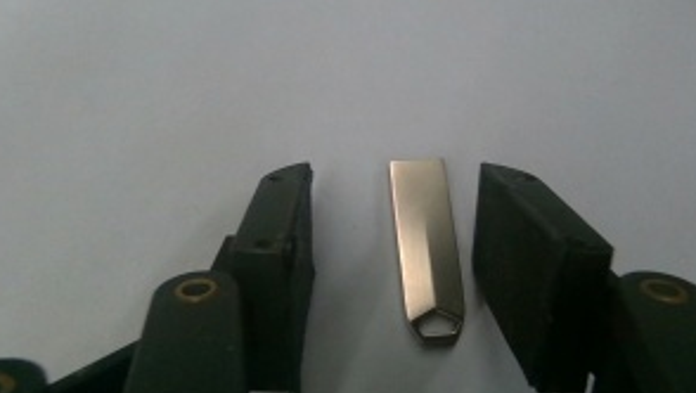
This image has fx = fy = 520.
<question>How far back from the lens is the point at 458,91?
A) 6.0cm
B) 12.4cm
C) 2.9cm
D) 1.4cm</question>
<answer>B)</answer>
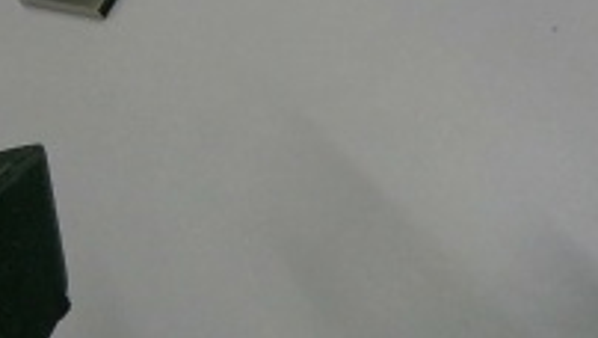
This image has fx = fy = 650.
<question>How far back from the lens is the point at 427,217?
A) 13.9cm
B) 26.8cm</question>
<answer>A)</answer>
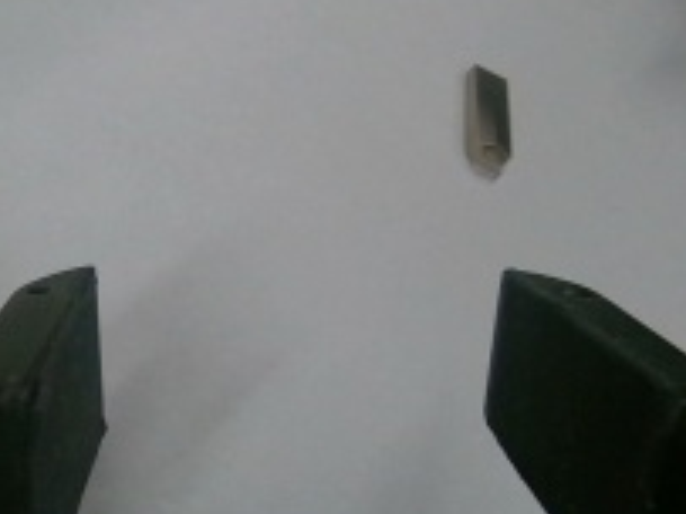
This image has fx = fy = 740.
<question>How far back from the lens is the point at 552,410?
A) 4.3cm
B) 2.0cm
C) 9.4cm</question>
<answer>C)</answer>
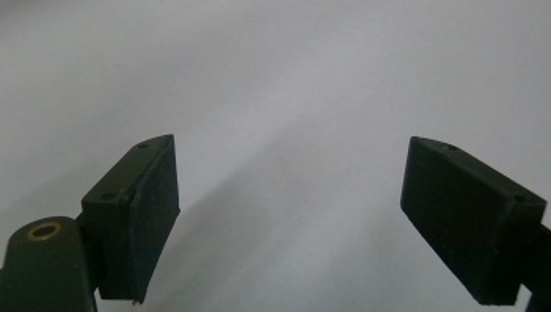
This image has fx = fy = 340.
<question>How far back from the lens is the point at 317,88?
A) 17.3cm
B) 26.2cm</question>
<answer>A)</answer>
